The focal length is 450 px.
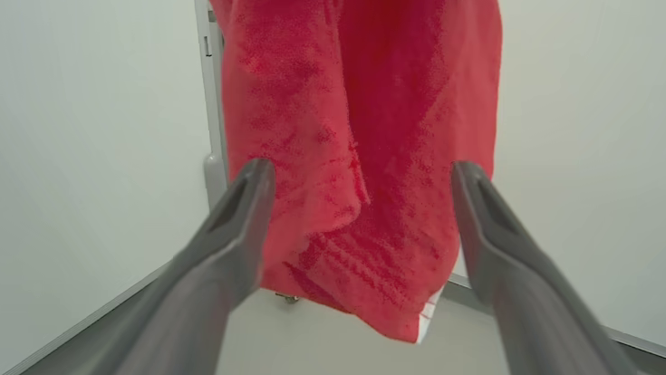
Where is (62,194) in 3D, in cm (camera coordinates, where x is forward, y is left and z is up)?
(61.5, 36.8, -0.9)

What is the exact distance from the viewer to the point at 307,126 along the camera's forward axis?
0.434 ft

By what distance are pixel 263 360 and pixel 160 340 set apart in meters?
0.737

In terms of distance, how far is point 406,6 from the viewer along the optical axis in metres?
0.137

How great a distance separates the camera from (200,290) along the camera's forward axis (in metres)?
0.080

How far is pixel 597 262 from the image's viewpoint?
67.5cm

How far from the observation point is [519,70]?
0.613m

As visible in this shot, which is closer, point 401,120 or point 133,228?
point 401,120

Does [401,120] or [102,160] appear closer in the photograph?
[401,120]

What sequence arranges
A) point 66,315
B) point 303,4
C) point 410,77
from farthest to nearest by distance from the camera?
point 66,315, point 410,77, point 303,4

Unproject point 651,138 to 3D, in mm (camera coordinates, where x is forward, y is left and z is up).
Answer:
(568, -422, 64)

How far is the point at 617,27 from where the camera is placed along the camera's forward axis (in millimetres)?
532

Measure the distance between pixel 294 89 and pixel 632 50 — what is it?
0.584 m

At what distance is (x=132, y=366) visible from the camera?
0.066 m

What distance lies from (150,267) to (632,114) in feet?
2.565

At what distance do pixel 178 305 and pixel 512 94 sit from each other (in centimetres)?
64.4

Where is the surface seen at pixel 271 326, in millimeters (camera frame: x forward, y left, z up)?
(816, 107, -242)

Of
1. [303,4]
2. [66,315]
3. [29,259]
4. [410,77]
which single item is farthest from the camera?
[66,315]

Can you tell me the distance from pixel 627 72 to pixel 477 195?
59.3 cm

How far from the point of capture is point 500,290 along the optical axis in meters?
0.081

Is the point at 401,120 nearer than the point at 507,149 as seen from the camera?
Yes

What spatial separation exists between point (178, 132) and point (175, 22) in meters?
0.184

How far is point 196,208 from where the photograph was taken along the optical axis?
0.852 m
